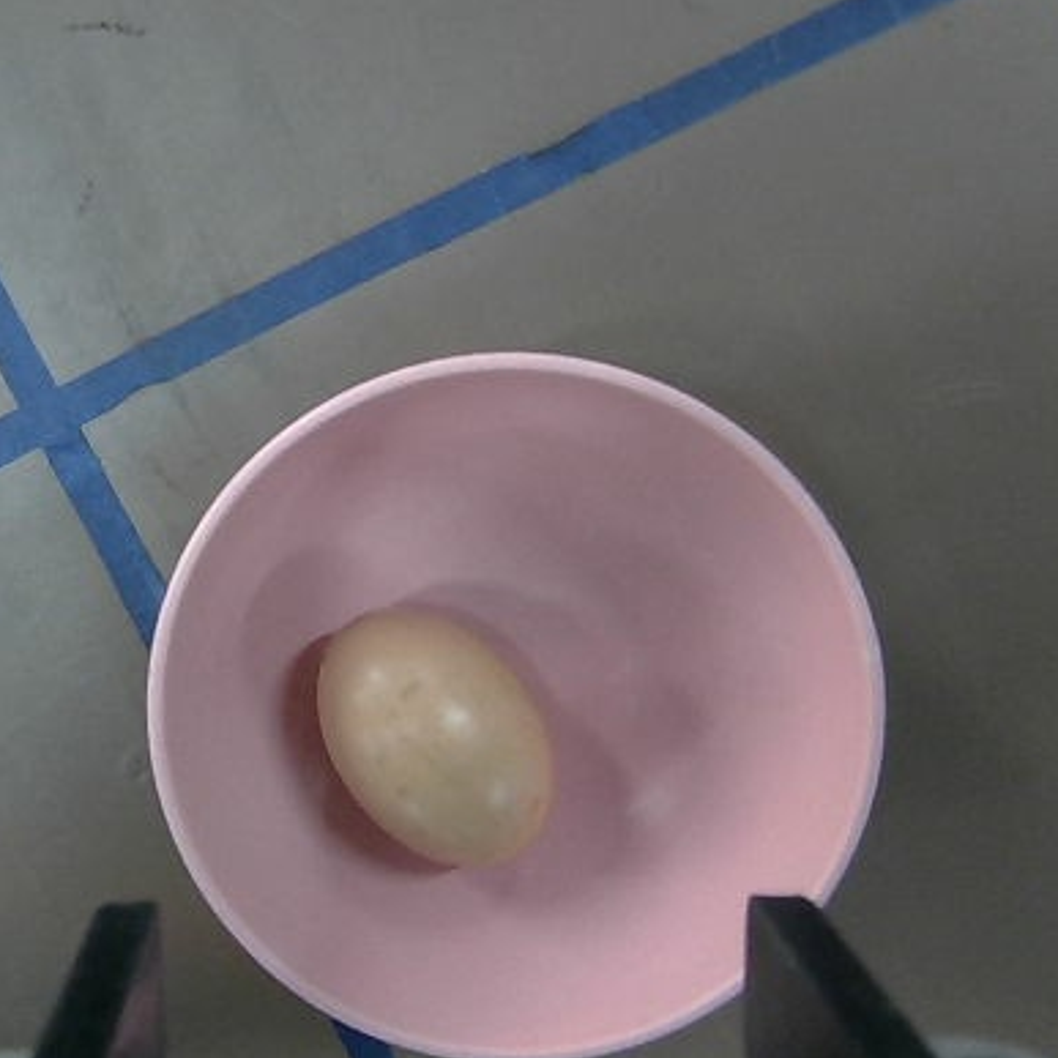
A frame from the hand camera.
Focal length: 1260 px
[request] Give me the width of the egg @ (436,736), please.
[reply] About 0.040 meters.
